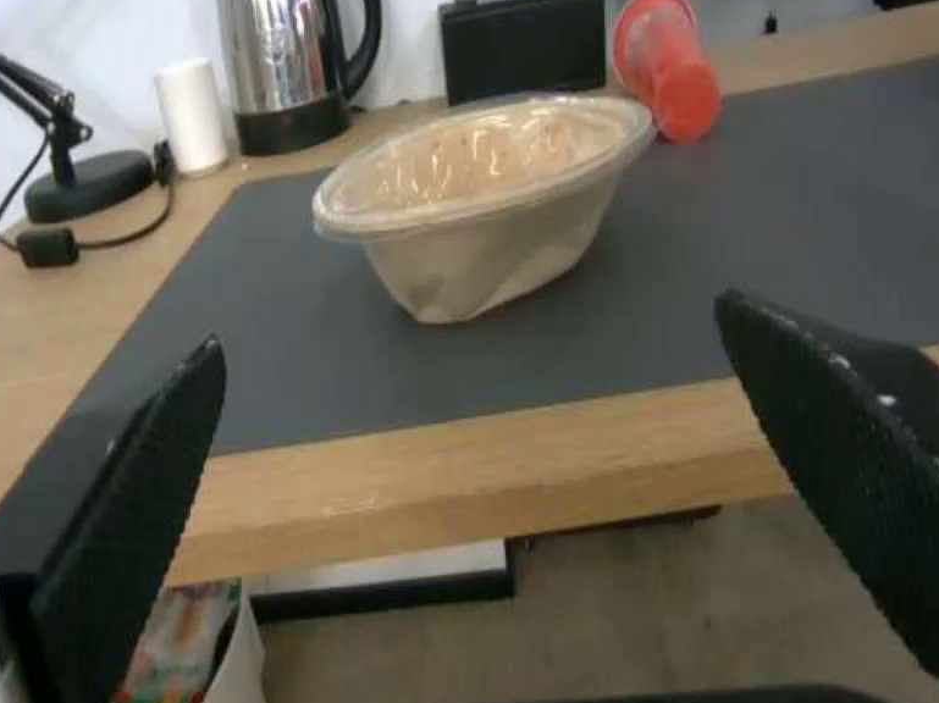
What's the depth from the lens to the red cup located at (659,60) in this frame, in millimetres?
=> 545 mm from the camera.
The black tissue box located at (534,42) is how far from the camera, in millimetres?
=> The camera is 734 mm from the black tissue box located at (534,42).
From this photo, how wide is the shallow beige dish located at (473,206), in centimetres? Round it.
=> About 17 cm.
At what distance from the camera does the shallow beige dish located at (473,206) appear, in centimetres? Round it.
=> Estimated at 29 cm.
